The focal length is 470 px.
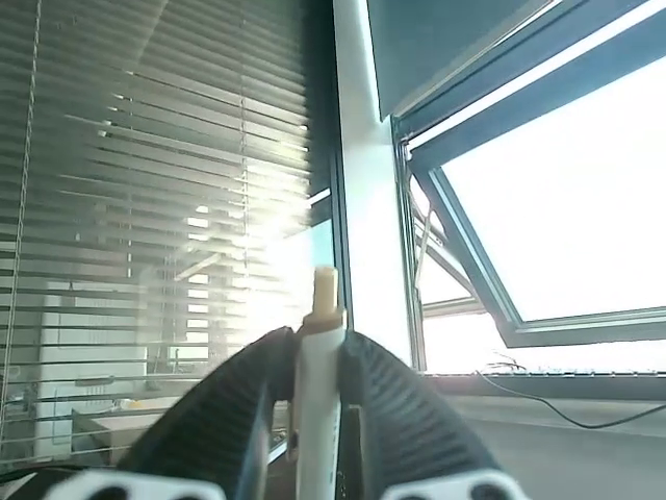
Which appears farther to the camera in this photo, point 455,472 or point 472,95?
point 472,95

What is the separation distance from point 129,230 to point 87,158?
0.391 ft

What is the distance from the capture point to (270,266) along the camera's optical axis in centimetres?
85.8

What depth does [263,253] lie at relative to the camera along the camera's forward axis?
855 millimetres

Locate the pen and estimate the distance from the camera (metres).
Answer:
(317,365), 0.124 metres

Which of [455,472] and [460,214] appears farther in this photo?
[460,214]

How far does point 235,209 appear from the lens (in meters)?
0.832

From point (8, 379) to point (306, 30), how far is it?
80.8cm

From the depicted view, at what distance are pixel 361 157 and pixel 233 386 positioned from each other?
3.005 feet

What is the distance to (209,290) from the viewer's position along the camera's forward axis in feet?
2.575

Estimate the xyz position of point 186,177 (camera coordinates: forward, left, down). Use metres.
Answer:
(0.787, 0.267, -0.122)

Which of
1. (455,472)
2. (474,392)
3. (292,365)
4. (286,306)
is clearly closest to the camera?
(455,472)

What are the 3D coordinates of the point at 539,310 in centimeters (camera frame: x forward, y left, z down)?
(92.1, -37.8, 11.8)

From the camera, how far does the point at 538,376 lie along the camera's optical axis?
0.580 meters

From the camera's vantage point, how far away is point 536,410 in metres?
0.580

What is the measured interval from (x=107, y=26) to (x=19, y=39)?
0.423 ft

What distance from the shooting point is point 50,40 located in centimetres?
68.9

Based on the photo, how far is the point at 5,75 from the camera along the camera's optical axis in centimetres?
64.7
